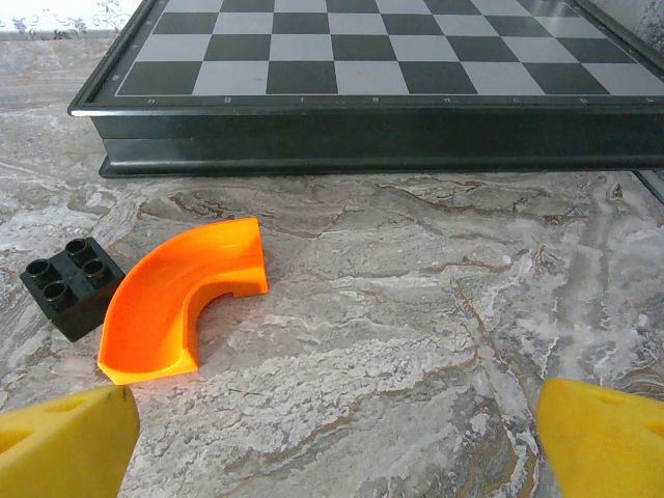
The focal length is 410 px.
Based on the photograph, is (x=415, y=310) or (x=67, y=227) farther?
(x=67, y=227)

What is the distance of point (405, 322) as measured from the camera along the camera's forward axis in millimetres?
179

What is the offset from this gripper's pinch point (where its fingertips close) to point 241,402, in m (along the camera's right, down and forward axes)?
(-0.036, 0.023, 0.062)

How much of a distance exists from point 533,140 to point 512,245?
2.85 inches

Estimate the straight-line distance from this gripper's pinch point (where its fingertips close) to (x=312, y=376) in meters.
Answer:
0.071

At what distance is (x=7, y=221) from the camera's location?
21.1 centimetres

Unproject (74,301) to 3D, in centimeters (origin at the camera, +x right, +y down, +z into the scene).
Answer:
(-10.5, 2.1, 16.3)

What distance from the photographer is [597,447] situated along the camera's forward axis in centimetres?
7.5

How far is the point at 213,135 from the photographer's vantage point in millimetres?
222

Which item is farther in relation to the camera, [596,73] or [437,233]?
[596,73]

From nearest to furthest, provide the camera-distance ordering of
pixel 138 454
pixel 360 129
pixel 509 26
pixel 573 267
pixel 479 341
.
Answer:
pixel 138 454
pixel 479 341
pixel 573 267
pixel 360 129
pixel 509 26

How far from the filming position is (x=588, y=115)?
230 millimetres

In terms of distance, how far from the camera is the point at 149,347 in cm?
15.7

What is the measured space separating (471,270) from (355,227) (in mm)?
62

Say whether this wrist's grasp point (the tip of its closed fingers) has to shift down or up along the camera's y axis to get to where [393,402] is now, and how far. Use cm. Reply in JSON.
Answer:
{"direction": "down", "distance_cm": 2.4}

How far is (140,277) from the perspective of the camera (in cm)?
17.0

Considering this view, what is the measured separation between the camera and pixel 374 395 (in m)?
0.158

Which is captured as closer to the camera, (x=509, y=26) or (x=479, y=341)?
(x=479, y=341)

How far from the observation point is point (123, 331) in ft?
0.519

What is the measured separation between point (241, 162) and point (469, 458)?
0.185 m

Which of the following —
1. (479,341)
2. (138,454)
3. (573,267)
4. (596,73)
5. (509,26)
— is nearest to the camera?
(138,454)

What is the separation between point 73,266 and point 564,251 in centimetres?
23.4

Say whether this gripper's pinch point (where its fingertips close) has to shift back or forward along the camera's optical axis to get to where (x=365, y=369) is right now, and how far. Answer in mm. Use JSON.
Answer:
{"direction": "forward", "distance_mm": 71}

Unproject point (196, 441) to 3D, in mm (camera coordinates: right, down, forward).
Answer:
(-49, 69, 146)

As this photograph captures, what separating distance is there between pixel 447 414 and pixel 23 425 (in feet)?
0.435

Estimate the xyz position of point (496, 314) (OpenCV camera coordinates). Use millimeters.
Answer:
(74, 30, 183)

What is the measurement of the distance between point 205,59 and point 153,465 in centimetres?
21.8
